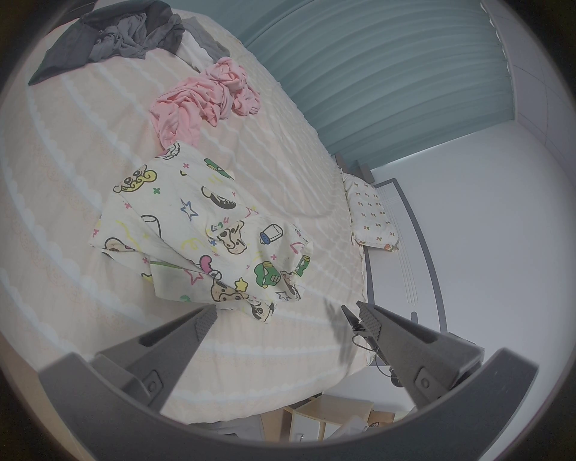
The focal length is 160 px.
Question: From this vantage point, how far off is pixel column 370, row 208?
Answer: ~1.057m.

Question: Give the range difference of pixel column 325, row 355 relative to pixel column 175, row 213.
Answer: ~0.217m.

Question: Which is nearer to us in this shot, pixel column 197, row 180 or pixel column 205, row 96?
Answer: Pixel column 197, row 180.

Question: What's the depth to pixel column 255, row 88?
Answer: ~0.481m.

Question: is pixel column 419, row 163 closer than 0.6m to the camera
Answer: No.

